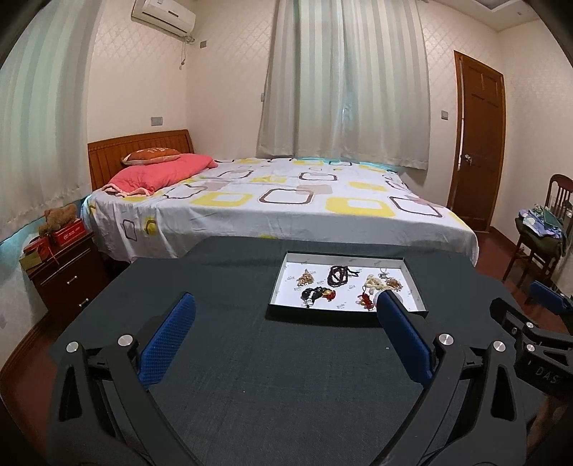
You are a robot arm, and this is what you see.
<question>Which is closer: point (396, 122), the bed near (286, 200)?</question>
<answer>The bed near (286, 200)</answer>
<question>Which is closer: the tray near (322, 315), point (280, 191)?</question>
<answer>The tray near (322, 315)</answer>
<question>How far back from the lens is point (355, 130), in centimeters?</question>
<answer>178.3 centimeters</answer>
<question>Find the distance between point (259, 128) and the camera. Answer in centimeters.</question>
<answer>201.3 centimeters</answer>
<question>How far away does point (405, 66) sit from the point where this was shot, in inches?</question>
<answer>55.6 inches</answer>
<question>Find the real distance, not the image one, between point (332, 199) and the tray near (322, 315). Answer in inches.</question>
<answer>23.1 inches</answer>
